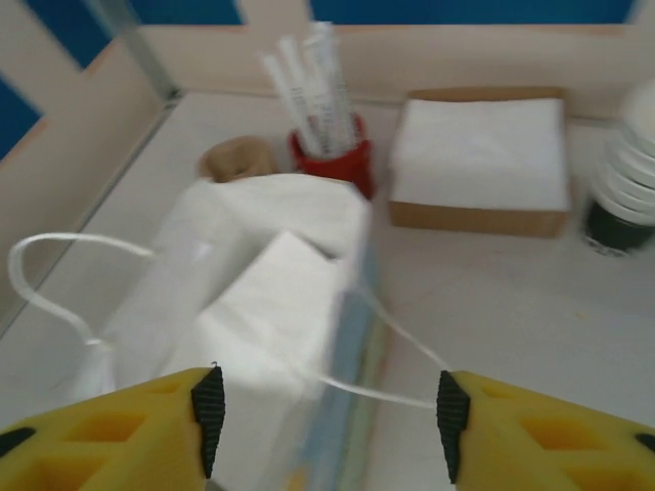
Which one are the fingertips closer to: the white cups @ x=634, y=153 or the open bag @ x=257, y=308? Of the white cups @ x=634, y=153 and the open bag @ x=257, y=308, the one with less distance to the fingertips is the open bag.
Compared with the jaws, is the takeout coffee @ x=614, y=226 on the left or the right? Aligning the TCP with the takeout coffee @ x=614, y=226 requires a shift to the right.
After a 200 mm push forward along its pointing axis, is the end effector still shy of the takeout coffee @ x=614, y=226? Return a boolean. True
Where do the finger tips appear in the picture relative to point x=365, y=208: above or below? In the picture, the finger tips are below point x=365, y=208.
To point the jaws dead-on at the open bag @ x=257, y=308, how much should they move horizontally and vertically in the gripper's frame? The sideways and vertical offset from the gripper's axis to the open bag @ x=257, y=308 is 56 mm left and 110 mm down.
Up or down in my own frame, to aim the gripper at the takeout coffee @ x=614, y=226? In the gripper frame, the vertical direction toward the takeout coffee @ x=614, y=226 is down.
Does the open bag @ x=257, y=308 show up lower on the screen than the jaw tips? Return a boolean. False.
